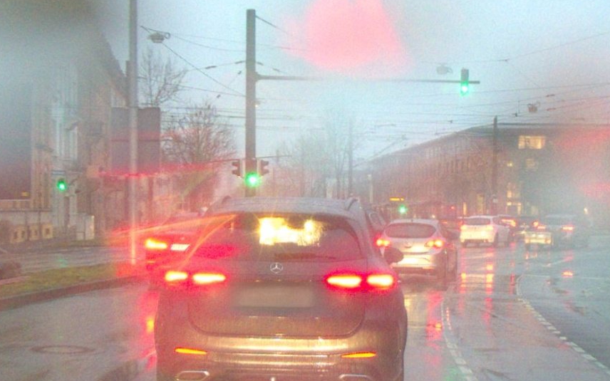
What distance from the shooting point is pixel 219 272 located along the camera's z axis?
766 cm

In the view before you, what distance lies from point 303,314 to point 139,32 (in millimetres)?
21294

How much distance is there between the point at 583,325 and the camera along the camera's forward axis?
56.5ft

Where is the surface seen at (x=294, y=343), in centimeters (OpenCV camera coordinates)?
(-7, 98, 768)

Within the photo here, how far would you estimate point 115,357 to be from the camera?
7.52 meters

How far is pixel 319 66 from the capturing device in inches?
297

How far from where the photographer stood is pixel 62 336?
745 centimetres

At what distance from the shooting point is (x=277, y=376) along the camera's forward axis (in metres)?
7.64

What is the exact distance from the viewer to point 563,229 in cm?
5238

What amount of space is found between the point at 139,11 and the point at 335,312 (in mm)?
21291

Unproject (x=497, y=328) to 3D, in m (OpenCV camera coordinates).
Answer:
(1.28, 0.87, 7.64)

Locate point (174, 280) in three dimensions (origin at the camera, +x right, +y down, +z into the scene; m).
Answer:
(-0.89, 0.59, 7.80)

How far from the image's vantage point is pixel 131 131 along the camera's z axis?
28158 millimetres

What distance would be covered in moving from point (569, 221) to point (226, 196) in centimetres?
4671

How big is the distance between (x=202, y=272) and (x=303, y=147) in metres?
1.04

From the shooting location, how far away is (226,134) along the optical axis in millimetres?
7699

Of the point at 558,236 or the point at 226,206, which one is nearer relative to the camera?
the point at 226,206

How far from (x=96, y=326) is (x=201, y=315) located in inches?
27.2

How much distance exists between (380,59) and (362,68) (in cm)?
14
